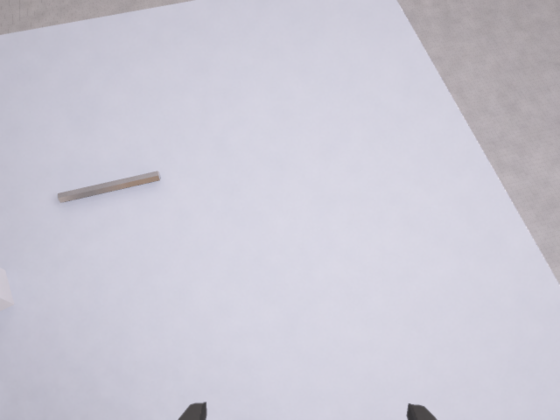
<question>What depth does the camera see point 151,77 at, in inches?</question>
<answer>16.2 inches.</answer>
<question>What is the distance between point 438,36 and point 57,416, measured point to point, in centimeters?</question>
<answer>185.5 centimeters.</answer>
